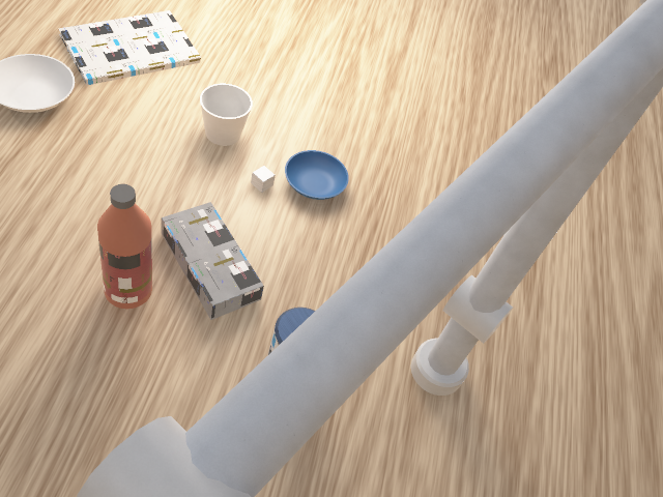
From this vantage point, how far off is the spot at (520,166), in cm? Number only.
Answer: 44.0
Can you tell how far the box at (211,260) is from the camera, in cm? Number only.
Answer: 104.1
what's the real distance the spot at (520,166) to the box at (211,260)
Give it in cm. Number only.
Answer: 67.3
the depth at the spot at (122,289), in cm? Number only.
Answer: 97.0
Under 89 cm from the camera, the cup at (228,107)? Answer yes or no.
Answer: no
Compute the depth of the bowl at (29,83) in camera coordinates. Give it in cm. Number only.
Answer: 123.6
